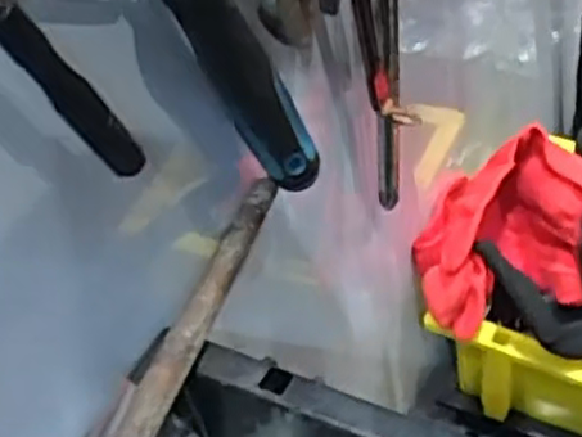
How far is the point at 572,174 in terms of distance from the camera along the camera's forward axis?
376 millimetres

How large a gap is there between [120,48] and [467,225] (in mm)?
201

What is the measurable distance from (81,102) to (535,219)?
0.278m

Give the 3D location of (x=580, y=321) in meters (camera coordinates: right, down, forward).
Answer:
(0.125, 0.045, 0.401)

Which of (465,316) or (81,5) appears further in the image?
(465,316)

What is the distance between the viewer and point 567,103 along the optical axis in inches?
25.33

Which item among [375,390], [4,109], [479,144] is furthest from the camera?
[479,144]

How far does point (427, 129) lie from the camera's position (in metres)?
0.475

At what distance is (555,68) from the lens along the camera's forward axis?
638mm

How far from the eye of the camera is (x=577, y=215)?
0.378 m

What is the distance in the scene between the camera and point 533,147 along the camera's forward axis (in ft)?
1.283

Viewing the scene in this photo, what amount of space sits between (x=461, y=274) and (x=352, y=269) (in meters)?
0.049

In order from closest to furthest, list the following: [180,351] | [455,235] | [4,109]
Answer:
[4,109] → [180,351] → [455,235]

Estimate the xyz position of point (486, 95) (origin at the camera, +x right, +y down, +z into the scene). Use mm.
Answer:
(134, -85, 650)

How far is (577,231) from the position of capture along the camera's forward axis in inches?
14.96

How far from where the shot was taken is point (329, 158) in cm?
32.3

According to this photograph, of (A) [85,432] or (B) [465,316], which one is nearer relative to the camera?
(A) [85,432]

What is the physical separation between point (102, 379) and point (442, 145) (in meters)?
0.280

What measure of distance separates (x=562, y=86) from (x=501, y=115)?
0.045 meters

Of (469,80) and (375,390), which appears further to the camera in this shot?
(469,80)

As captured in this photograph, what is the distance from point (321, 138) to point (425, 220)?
0.121 meters

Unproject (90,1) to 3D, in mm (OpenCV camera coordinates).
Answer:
(-39, -42, 196)

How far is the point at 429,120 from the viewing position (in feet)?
1.548
